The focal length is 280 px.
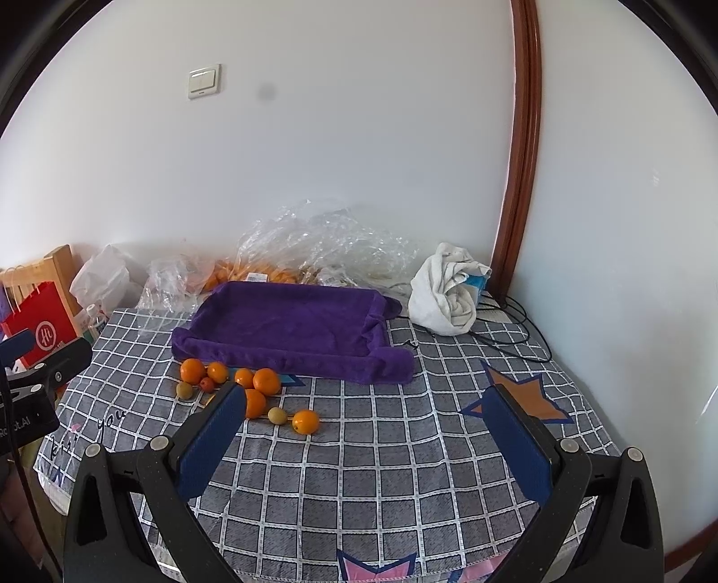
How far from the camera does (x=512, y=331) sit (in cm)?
53.2

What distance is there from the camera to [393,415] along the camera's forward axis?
353 millimetres

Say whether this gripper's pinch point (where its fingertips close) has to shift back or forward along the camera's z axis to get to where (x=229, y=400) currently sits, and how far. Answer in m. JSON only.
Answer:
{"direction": "back", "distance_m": 0.036}

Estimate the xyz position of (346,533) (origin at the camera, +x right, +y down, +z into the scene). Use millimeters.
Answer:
(-19, 236, 214)

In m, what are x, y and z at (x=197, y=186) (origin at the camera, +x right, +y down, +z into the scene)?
(-0.422, -0.302, 0.561)

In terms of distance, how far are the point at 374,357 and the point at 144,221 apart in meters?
0.740

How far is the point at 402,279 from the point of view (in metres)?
0.649

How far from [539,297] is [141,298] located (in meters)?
0.930

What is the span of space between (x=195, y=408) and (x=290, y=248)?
42.6 centimetres

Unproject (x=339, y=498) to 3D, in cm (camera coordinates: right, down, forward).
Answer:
(-2.7, 21.0, 24.8)

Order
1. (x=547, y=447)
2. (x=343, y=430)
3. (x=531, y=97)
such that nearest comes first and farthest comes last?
(x=547, y=447), (x=343, y=430), (x=531, y=97)

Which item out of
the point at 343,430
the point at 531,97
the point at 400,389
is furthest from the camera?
the point at 531,97

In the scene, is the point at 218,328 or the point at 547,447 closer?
the point at 547,447

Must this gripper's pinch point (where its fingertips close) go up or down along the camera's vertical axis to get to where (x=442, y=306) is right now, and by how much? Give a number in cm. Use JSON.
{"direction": "up", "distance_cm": 3.5}

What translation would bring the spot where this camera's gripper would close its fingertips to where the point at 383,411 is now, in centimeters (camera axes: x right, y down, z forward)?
(2.4, 10.8, 22.9)

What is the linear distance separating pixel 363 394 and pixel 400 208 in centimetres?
46.2

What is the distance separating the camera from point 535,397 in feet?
1.225

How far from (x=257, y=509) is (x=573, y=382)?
55.6 centimetres

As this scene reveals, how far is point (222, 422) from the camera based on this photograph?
0.281 feet

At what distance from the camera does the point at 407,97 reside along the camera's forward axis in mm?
502

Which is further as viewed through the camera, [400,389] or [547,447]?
[400,389]

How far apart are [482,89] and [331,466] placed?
0.825 metres

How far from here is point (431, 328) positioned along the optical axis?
1.619 feet

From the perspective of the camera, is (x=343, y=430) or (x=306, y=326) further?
(x=306, y=326)

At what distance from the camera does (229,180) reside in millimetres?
567

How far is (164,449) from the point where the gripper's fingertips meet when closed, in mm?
94

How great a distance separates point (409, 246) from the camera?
24.61 inches
